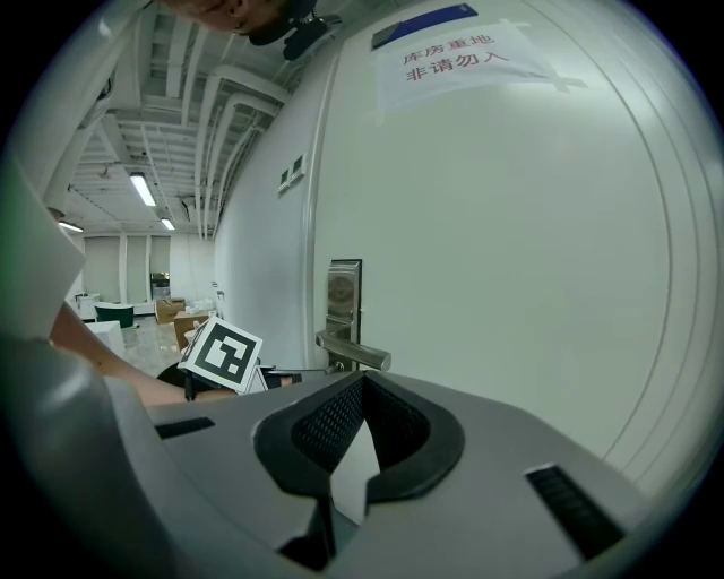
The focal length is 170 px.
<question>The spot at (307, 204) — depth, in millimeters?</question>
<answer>That's 427 mm.</answer>
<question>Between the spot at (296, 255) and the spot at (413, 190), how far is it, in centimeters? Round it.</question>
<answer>About 41 cm apart.</answer>
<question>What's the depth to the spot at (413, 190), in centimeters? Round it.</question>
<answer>About 21 cm.</answer>
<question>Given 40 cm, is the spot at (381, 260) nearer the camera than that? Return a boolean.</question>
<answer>True</answer>
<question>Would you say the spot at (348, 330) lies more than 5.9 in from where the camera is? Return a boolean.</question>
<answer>True</answer>
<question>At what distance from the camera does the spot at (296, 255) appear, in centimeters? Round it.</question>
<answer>Around 51 cm.</answer>
